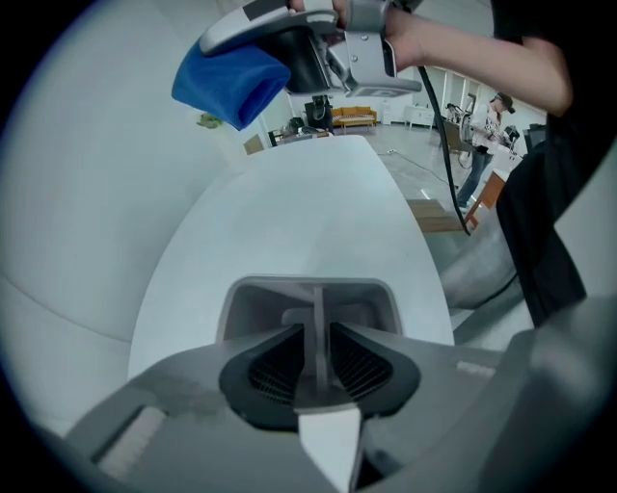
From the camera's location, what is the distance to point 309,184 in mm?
312

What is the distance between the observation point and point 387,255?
0.176 metres

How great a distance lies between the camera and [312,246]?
0.688ft

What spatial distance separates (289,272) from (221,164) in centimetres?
89.0

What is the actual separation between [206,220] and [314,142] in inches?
19.48

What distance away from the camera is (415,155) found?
2.062 meters

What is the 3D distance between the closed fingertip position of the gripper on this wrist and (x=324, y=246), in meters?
0.111

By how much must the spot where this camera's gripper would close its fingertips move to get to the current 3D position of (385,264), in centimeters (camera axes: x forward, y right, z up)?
(6.0, 8.1, 3.6)

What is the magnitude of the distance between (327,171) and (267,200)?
0.162 meters

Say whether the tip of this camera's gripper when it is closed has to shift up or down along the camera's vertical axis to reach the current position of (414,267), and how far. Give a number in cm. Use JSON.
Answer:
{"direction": "up", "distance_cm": 3.3}

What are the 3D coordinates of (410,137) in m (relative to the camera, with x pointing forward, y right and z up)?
(2.607, 2.344, 2.751)

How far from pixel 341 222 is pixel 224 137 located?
0.479 metres

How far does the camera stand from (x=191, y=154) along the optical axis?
1.628 feet

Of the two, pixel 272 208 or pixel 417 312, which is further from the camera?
pixel 272 208

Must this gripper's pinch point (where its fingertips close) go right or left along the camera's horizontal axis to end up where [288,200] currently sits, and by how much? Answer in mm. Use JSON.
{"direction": "left", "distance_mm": 59}

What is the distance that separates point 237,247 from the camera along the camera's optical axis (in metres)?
0.243

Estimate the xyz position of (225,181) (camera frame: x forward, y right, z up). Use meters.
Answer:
(0.482, -0.340, 0.267)

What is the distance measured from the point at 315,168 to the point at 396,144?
3339 millimetres

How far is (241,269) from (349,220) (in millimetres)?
187

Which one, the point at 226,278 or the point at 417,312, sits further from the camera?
the point at 226,278

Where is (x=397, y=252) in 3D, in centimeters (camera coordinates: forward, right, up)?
(17.4, 10.9, -0.3)

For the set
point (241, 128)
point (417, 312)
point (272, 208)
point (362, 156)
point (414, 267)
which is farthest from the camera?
point (362, 156)

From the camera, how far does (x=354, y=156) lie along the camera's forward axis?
0.363 metres

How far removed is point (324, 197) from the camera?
27.1 centimetres

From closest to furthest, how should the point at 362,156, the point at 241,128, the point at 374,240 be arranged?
the point at 241,128 < the point at 374,240 < the point at 362,156

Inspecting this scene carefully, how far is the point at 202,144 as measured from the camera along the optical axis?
0.549m

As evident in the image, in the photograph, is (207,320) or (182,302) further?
(182,302)
